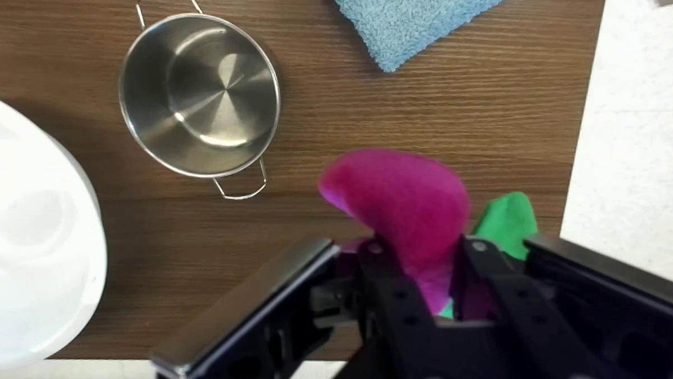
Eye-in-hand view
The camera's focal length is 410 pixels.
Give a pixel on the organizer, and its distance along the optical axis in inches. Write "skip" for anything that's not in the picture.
skip

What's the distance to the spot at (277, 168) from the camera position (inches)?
Around 12.8 inches.

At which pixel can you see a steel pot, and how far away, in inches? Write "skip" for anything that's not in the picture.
(200, 95), 12.0 inches

